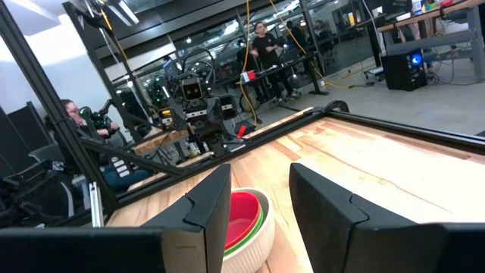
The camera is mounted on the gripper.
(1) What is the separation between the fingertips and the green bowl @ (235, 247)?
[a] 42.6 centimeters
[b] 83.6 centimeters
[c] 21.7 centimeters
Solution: [c] 21.7 centimeters
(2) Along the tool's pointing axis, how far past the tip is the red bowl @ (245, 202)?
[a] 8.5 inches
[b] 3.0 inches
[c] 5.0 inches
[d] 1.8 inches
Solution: [a] 8.5 inches
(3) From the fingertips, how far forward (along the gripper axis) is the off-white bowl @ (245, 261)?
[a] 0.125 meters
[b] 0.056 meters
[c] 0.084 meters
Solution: [a] 0.125 meters
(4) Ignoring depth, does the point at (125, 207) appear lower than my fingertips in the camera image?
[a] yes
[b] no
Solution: [a] yes
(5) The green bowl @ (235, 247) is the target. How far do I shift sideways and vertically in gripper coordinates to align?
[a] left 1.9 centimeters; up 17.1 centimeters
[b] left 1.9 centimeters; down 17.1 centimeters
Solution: [b] left 1.9 centimeters; down 17.1 centimeters
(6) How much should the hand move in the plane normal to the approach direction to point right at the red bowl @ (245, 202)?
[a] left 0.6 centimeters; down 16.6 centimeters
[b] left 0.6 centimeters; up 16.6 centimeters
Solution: [a] left 0.6 centimeters; down 16.6 centimeters
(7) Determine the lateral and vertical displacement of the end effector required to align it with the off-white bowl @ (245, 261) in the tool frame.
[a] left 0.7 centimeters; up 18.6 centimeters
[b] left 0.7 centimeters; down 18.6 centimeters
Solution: [b] left 0.7 centimeters; down 18.6 centimeters
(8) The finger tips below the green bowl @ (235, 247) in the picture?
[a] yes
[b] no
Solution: [b] no
